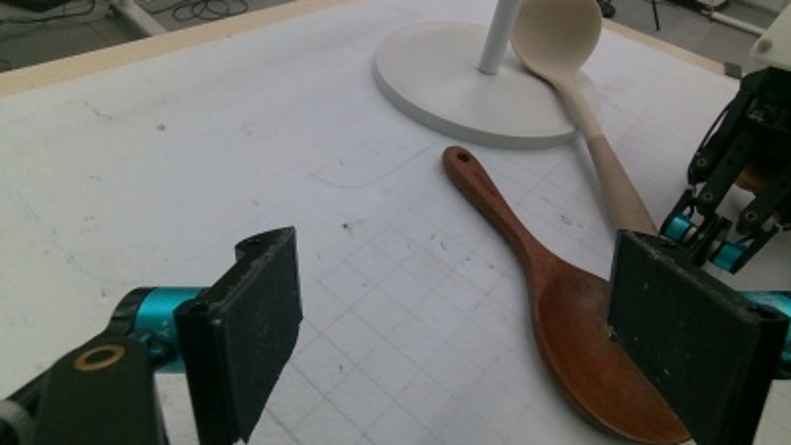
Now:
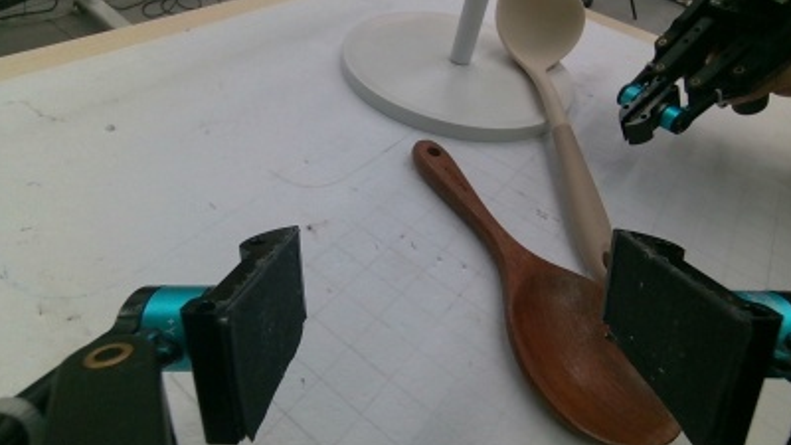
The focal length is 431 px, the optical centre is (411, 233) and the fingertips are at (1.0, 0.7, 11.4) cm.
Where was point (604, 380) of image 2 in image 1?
[624, 379]
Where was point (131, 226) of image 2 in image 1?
[182, 219]
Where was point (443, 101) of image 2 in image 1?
[472, 109]
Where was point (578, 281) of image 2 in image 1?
[601, 285]
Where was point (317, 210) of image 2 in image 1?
[352, 210]
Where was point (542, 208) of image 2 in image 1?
[566, 214]
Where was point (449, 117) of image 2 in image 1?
[478, 125]
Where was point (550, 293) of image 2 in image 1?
[574, 295]
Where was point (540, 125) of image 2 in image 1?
[567, 134]
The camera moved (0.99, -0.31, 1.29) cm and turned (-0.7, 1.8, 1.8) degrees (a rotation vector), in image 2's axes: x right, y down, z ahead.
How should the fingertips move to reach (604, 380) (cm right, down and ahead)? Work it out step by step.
Match in image 1: (624, 379)
Lens distortion: small
Corrected for the turn = (624, 379) rotated by (0.7, -1.8, -1.8) degrees = (611, 365)
Disparity in y = 365 - 380 = -15 px
Pixels from centre = 365 - 233 = 132 px
Depth = (focal length × move down - pixels from centre × move ahead) / disparity = (431 × (-0.31) - 132 × 1.29) / (-15) = (-133.61 - 170.28) / (-15) = -303.89 / (-15) = 20.3 cm
Right of the camera = (x - centre x) × depth / focal length = (604 - 411) × 20.3 / 431 = 9.1 cm
Down from the camera = (y - centre y) × depth / focal length = (380 - 233) × 20.3 / 431 = 6.9 cm
Offset = (right, down, depth) - fingertips = (9.1, 6.9, 20.3) - (1.0, 0.7, 11.4) = (8.1, 6.2, 8.9) cm
Would the fingertips close on that exact spot? no
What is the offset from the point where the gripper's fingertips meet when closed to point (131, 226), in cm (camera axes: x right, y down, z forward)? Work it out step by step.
Match in image 1: (182, 219)
Lens distortion: small
Corrected for the turn = (182, 219) rotated by (0.7, -1.8, -1.8) degrees = (164, 221)
Disparity in x = 164 - 131 = 33 px
Pixels from centre = 164 - 411 = -247 px
Depth = (focal length × move right - pixels from centre × move ahead) / disparity = (431 × 0.99 - (-247) × 1.29) / 33 = (426.69 - (-318.63)) / 33 = 745.32 / 33 = 22.6 cm
Right of the camera = (x - centre x) × depth / focal length = (131 - 411) × 22.6 / 431 = -14.7 cm
Down from the camera = (y - centre y) × depth / focal length = (226 - 233) × 22.6 / 431 = -0.4 cm
Offset = (right, down, depth) - fingertips = (-14.7, -0.4, 22.6) - (1.0, 0.7, 11.4) = (-15.7, -1.1, 11.2) cm
Would the fingertips close on that exact spot? no
